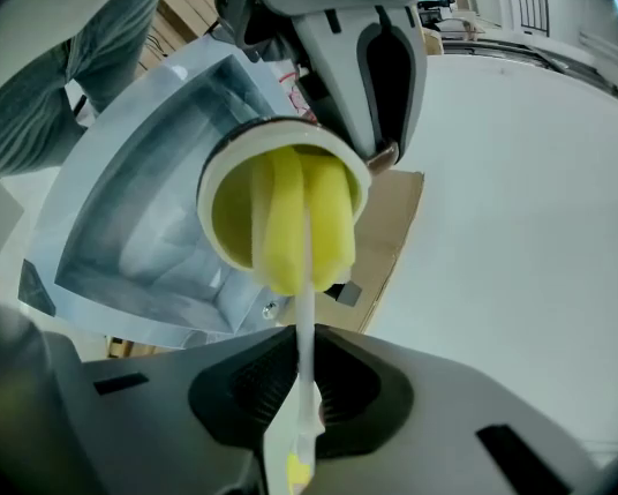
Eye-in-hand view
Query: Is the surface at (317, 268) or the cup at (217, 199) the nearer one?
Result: Between the surface at (317, 268) and the cup at (217, 199), the lens is nearest to the cup at (217, 199).
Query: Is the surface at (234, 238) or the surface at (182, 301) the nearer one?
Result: Between the surface at (234, 238) and the surface at (182, 301), the lens is nearest to the surface at (234, 238).
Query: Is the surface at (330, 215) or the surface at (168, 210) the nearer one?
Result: Between the surface at (330, 215) and the surface at (168, 210), the lens is nearest to the surface at (330, 215).
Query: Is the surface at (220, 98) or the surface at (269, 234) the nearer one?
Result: Between the surface at (220, 98) and the surface at (269, 234), the lens is nearest to the surface at (269, 234).
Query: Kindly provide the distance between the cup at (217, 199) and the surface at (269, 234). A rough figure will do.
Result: As the crow flies, the cup at (217, 199) to the surface at (269, 234) is 3cm.
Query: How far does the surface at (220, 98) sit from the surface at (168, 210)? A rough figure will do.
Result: A straight line from the surface at (168, 210) to the surface at (220, 98) would be 24cm long.
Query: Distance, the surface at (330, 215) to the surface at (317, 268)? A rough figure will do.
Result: As the crow flies, the surface at (330, 215) to the surface at (317, 268) is 3cm.
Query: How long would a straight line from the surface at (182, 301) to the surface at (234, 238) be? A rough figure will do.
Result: Taking depth into account, the surface at (182, 301) and the surface at (234, 238) are 37cm apart.
